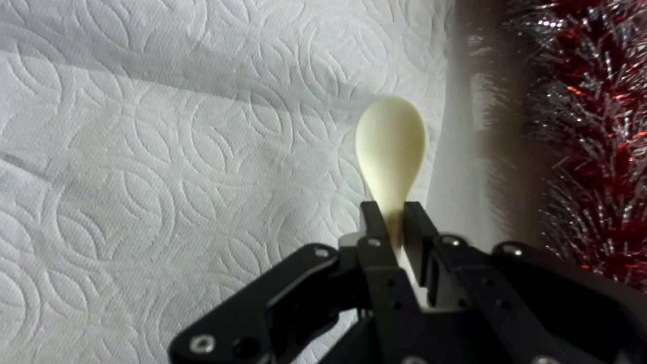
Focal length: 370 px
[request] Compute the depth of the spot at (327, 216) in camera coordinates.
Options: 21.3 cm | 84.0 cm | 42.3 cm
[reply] 21.3 cm
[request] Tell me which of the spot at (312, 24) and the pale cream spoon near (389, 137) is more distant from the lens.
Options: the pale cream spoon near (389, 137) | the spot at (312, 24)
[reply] the spot at (312, 24)
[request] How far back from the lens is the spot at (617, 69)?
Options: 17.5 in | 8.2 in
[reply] 8.2 in
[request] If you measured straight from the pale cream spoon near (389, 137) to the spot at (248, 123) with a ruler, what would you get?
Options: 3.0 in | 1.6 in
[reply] 3.0 in
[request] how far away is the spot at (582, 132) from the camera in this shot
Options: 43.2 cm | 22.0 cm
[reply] 22.0 cm
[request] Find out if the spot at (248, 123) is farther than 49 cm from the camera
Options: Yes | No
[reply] No
